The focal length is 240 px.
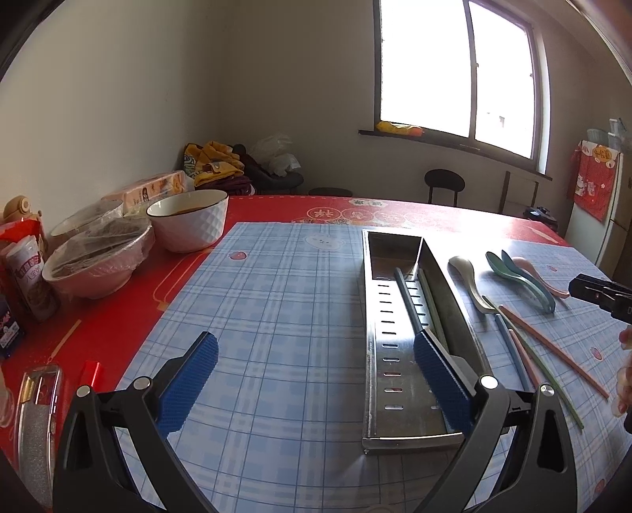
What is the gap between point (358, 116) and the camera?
3.641 ft

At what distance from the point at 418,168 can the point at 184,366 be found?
1.43 metres

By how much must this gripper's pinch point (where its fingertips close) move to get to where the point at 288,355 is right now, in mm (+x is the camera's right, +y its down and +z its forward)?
(-22, 45, 67)

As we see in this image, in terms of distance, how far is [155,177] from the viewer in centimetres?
56.8

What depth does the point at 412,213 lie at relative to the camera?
1.764ft

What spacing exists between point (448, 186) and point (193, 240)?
1.31 metres

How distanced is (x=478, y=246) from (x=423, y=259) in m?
0.20

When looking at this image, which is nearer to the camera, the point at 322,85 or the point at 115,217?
the point at 115,217

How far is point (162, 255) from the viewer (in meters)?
0.35

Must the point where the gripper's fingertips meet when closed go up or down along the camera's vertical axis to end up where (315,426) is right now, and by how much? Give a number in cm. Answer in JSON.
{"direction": "down", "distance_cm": 7.8}

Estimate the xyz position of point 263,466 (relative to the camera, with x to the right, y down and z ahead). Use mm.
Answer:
(-32, 129, 112)

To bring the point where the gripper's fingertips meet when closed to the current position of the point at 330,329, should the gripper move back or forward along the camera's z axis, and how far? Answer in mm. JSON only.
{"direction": "forward", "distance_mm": 95}

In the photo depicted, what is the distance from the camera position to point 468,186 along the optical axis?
123.2 centimetres

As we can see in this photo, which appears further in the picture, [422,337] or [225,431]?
[225,431]

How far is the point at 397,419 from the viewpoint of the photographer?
141 millimetres

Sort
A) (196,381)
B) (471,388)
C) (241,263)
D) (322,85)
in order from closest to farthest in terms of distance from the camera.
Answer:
1. (471,388)
2. (196,381)
3. (241,263)
4. (322,85)

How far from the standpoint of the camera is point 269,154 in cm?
103.0

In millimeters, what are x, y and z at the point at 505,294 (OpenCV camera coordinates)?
(270, 46, 263)

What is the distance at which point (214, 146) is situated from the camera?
87.1cm

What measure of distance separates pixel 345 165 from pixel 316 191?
0.705 feet

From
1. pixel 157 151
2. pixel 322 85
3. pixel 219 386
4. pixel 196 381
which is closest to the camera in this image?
pixel 196 381

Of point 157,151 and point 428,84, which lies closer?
point 157,151

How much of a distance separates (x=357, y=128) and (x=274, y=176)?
0.54m

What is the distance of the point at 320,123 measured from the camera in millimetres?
1136

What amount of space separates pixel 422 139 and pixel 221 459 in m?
1.46

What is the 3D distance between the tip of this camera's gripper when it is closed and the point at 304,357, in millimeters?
81

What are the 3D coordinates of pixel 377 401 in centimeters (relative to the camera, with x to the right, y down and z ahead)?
(4.8, 10.4, 15.7)
